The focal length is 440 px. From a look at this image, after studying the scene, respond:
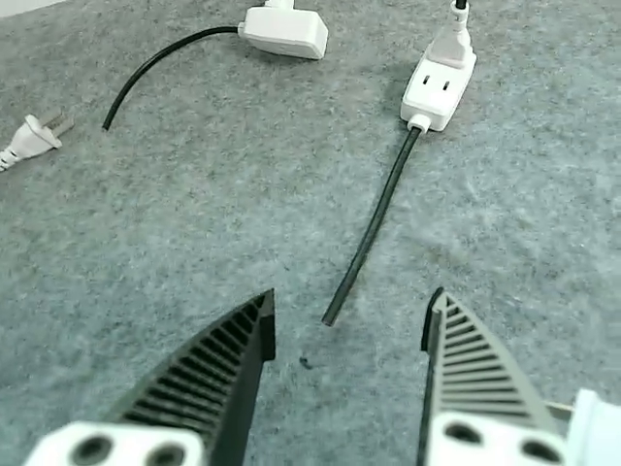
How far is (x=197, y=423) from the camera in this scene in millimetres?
81

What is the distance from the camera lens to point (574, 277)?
200mm

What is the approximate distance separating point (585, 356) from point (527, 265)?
1.75 inches

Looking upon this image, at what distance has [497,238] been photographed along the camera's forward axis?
0.209 m

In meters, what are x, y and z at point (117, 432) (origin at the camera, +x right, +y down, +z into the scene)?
(-0.031, 0.034, 0.073)

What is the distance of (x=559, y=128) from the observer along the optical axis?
0.222 meters

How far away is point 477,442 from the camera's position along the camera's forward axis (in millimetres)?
76

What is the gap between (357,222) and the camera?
8.92 inches

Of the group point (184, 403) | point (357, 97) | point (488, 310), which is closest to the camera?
point (184, 403)

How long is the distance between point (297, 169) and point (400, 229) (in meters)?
0.066

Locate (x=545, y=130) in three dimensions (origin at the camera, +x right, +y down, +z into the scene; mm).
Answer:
(122, -49, 222)

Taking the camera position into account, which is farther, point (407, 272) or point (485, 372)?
point (407, 272)

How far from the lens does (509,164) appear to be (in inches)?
8.64

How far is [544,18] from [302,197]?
0.539ft

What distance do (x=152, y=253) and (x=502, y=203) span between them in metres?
0.182

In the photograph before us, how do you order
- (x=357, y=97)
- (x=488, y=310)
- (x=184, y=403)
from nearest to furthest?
1. (x=184, y=403)
2. (x=488, y=310)
3. (x=357, y=97)

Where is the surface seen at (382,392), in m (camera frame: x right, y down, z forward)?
(0.036, 0.074, 0.199)

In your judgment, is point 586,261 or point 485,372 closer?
point 485,372

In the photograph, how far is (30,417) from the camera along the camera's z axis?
0.224 metres

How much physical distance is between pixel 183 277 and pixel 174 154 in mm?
73

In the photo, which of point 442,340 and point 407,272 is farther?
point 407,272

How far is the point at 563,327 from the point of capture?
19.4cm

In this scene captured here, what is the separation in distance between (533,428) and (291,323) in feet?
0.474
